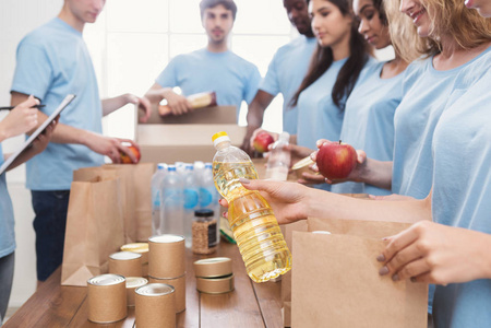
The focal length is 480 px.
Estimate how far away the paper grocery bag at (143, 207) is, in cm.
166.0
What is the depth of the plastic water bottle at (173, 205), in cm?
163.2
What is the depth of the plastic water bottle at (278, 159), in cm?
190.4
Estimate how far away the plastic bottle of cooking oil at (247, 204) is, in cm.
88.2
